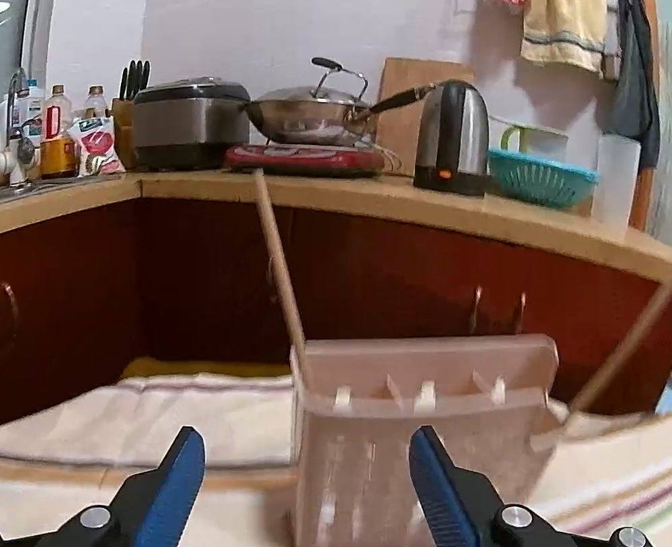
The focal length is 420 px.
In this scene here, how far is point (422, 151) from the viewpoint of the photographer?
776mm

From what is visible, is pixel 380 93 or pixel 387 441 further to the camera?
pixel 380 93

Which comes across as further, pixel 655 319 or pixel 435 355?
pixel 655 319

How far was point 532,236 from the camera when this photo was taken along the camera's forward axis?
1.893ft

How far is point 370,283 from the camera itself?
69.2 cm

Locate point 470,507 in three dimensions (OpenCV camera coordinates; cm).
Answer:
(3.0, 4.9, 7.6)

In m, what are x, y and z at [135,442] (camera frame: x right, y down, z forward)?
(-0.191, 0.156, 0.340)

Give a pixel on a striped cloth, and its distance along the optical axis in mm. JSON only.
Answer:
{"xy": [38, 504], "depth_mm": 229}

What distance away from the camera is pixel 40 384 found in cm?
58.0

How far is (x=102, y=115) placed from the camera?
971 millimetres

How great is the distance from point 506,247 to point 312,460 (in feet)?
1.673

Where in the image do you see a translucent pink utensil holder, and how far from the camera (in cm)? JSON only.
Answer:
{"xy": [396, 443], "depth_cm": 19.4}

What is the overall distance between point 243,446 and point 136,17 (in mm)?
1623

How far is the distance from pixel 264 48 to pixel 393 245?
93.0 centimetres

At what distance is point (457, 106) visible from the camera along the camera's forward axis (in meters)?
0.703

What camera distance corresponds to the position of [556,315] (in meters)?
0.601

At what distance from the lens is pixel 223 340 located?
0.832 metres

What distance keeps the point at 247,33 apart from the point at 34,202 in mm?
964

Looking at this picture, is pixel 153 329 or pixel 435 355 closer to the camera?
pixel 435 355
